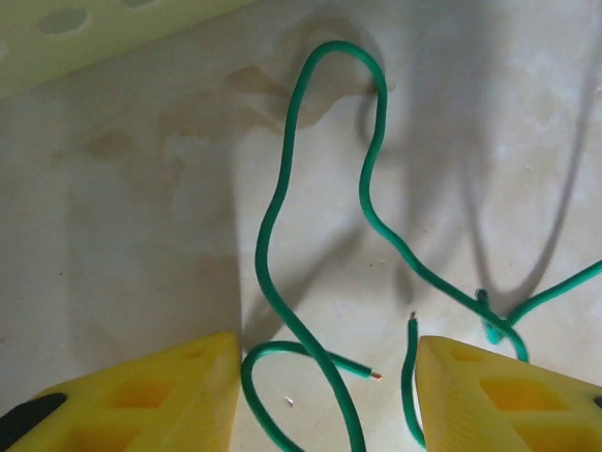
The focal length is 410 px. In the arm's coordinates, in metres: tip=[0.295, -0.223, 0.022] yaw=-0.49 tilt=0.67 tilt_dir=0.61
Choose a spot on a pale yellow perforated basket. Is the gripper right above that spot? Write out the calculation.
Pale yellow perforated basket: pixel (74, 11)
Where the gripper would land: (317, 349)
Error right in the image ≈ -0.052 m
Error up in the image ≈ 0.064 m
Image right, in the arm's axes = (cos(yaw), sin(yaw)) = (cos(-0.49), sin(-0.49)) = (0.882, -0.471)
Image up, in the arm's axes = (-sin(yaw), cos(yaw)) = (0.471, 0.882)
Move = error right * image right + error up * image up = -0.052 * (0.882, -0.471) + 0.064 * (0.471, 0.882) = (-0.016, 0.081) m
Target = tip + move = (0.295, -0.223) + (-0.016, 0.081) = (0.279, -0.142) m
Distance to move = sqrt((-0.016)^2 + 0.081^2) = 0.083 m
Lined up (within 0.02 m)? 0.083 >= 0.02, so no
